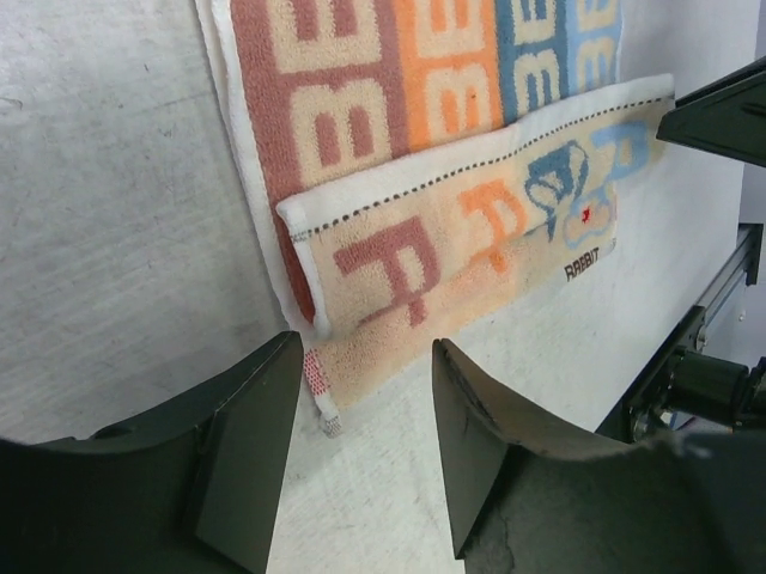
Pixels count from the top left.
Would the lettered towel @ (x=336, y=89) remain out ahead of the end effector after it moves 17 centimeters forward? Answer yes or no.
no
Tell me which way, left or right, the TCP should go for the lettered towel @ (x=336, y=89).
Hmm, left.
